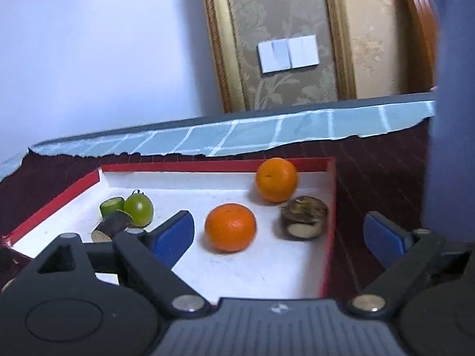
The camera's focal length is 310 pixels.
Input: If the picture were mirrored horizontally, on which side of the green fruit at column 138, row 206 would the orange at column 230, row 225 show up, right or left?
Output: left
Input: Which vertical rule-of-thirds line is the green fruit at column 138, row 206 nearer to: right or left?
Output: left
